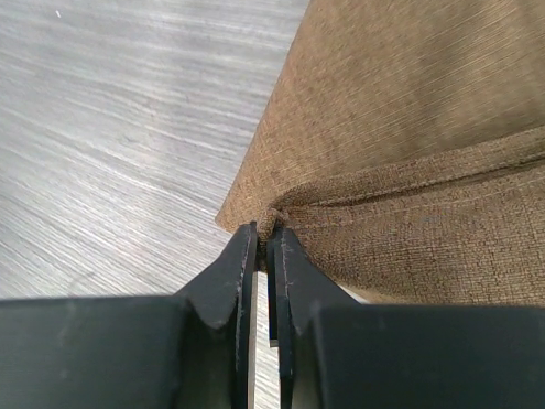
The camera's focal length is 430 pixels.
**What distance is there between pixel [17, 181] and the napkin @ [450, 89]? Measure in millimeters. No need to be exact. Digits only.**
335

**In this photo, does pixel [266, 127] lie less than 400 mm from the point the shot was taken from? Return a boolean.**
True

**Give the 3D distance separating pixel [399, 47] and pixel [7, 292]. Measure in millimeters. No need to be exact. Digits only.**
372

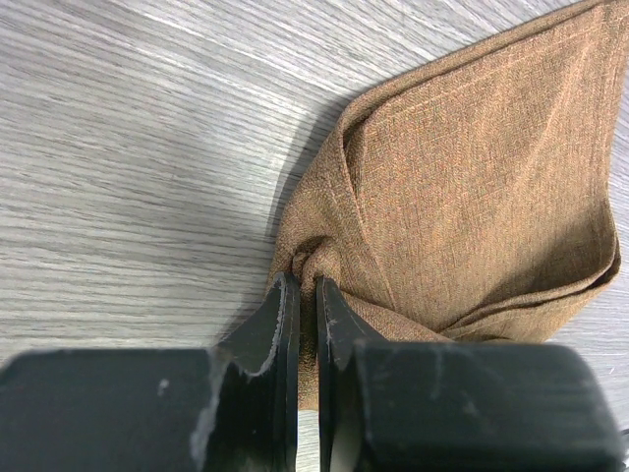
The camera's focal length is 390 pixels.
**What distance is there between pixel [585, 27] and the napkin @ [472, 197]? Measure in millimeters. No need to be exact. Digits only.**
96

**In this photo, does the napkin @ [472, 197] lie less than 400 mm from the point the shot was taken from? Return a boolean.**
True

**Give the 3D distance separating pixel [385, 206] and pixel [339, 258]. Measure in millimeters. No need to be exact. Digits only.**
30

